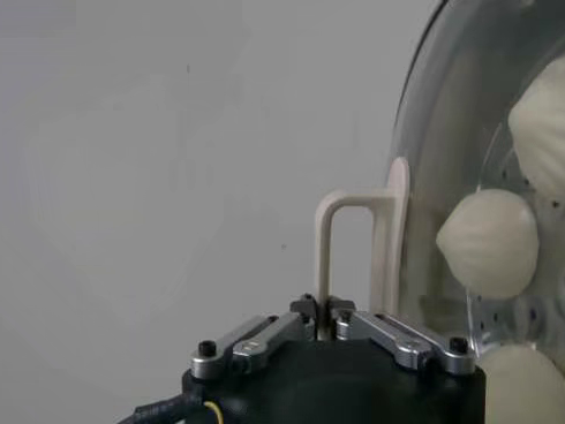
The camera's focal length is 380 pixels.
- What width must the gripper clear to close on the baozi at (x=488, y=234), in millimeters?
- 67 mm, roughly.
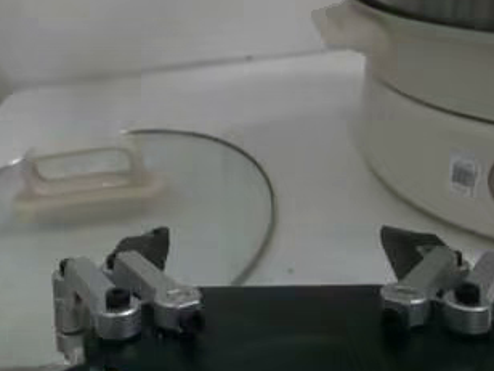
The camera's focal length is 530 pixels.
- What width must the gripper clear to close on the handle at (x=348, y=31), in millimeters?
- 28 mm, roughly.
